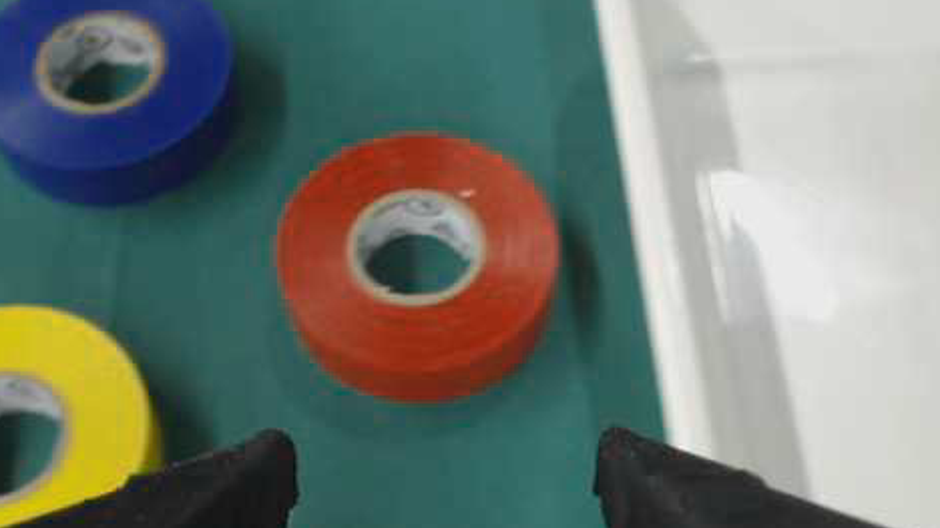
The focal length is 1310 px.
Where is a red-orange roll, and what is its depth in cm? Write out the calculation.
Pixel: (432, 346)
Edge pixels: (278, 268), (557, 268)
Size in the image = 557 - 278 = 279 px
Actual size ≈ 7.3 cm
Depth = focal length * actual size / size in the image = 1310 * 7.3 / 279 = 34.3 cm
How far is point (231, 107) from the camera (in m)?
0.377
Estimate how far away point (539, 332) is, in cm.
34.5
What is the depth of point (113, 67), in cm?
39.0
